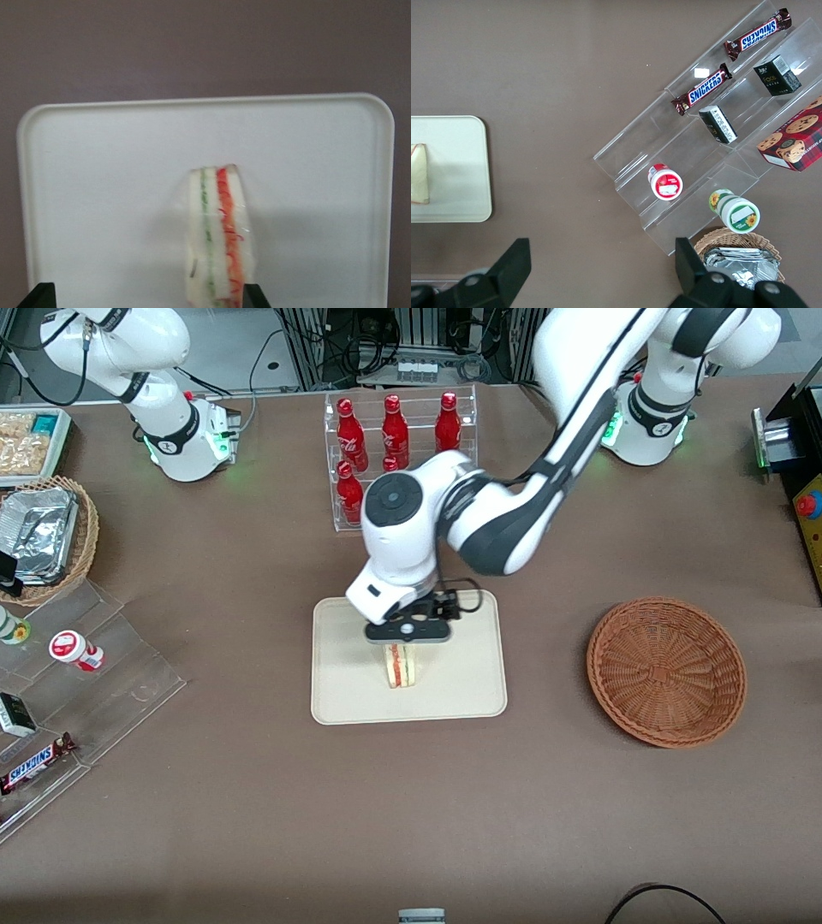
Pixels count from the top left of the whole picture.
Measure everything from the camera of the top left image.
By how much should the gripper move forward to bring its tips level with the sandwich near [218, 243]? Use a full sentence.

Along where the gripper points, the separation between its tips and the sandwich near [218, 243] is 4.7 inches.

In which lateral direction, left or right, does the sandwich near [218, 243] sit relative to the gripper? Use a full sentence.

The side of the gripper that the sandwich near [218, 243] is on is the right.

